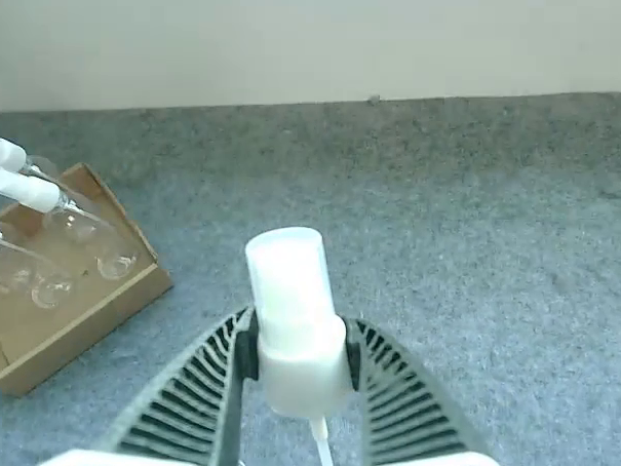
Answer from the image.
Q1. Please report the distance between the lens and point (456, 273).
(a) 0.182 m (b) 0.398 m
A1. (b) 0.398 m

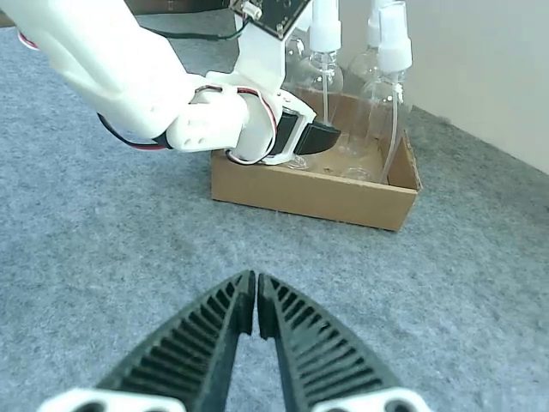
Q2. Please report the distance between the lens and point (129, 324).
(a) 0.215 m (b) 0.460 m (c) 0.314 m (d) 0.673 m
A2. (a) 0.215 m

